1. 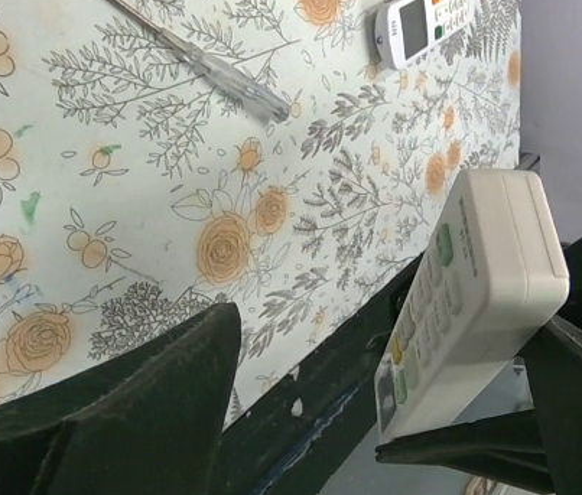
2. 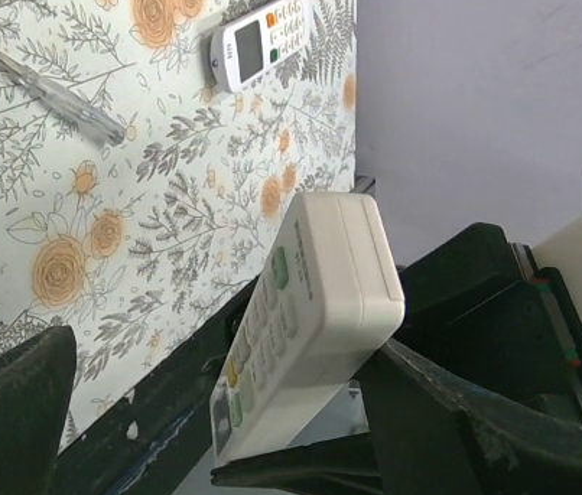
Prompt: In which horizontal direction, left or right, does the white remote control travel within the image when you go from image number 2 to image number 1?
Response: Right.

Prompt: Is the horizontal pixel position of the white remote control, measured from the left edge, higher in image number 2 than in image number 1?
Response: No.

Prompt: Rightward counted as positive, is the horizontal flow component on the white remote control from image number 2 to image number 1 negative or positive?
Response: Positive.

